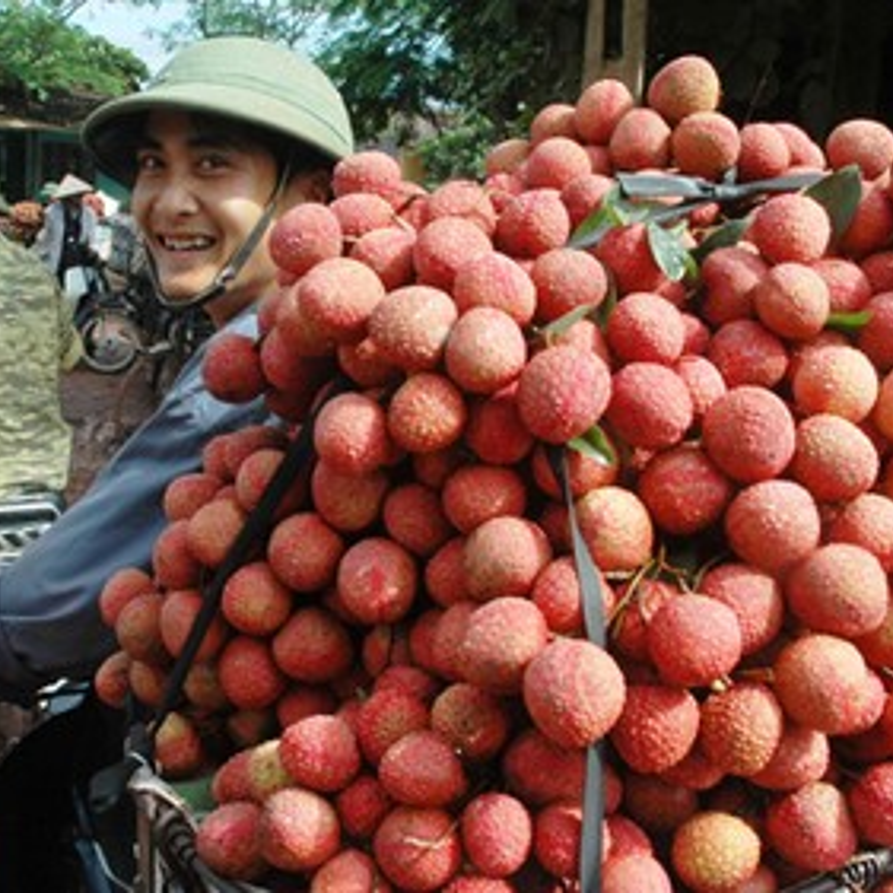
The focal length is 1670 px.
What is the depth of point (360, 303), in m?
1.633
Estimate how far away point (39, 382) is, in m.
3.788
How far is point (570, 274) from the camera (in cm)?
164.0
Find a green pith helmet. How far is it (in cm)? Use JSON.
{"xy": [230, 96], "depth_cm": 221.7}
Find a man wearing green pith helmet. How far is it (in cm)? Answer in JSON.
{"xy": [201, 255], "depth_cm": 231.3}
